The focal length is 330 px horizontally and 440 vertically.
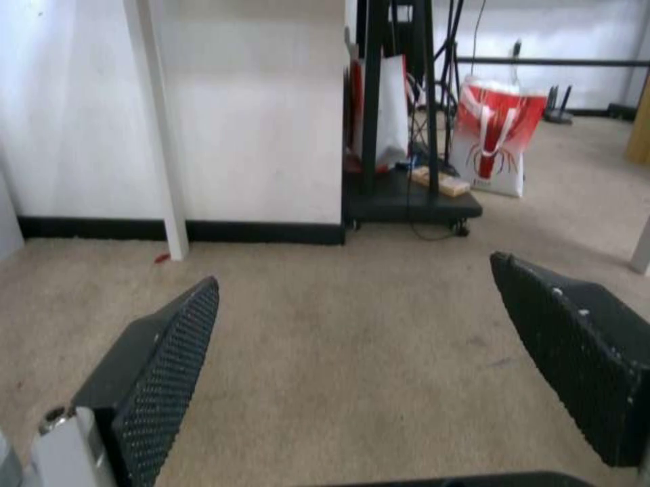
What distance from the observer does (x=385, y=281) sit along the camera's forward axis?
789mm

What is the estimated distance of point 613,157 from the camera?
173.7 cm

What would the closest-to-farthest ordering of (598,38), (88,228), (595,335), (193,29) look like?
(595,335)
(193,29)
(88,228)
(598,38)

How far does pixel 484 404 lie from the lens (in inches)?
20.53

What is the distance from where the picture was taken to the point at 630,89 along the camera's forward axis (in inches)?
104.01

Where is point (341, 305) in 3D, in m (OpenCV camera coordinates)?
(0.035, 0.090, 0.712)

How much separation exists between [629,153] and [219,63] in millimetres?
2082

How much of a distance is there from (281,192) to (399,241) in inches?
13.79

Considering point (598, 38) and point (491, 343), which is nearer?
point (491, 343)

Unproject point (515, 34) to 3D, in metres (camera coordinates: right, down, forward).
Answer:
(1.503, -1.277, 2.574)

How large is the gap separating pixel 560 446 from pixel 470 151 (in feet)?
3.104

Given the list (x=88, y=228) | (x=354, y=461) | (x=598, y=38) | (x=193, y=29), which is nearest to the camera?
(x=354, y=461)

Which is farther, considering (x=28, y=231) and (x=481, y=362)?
(x=28, y=231)

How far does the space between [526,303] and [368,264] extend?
29.40 inches

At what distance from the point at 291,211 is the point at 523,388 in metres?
0.598

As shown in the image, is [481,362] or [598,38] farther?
[598,38]

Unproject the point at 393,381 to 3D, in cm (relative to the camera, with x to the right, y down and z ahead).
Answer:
(11.5, 16.6, 55.4)

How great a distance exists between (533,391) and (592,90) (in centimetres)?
306.5

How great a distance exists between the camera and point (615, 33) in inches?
100.25

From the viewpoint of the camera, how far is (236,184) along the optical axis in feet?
2.838

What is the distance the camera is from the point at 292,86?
2.563 ft

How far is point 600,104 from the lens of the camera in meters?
2.716

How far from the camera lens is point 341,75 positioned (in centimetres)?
77.3
